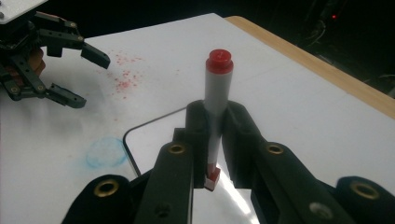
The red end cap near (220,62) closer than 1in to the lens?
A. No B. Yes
A. No
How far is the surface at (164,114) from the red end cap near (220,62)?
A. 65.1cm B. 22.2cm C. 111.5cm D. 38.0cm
B. 22.2cm
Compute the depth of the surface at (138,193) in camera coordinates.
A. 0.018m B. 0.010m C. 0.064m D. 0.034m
C. 0.064m
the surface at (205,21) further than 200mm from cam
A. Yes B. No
A. Yes
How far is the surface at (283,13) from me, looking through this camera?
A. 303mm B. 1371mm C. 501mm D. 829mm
B. 1371mm
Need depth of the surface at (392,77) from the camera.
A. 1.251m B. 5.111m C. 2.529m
A. 1.251m
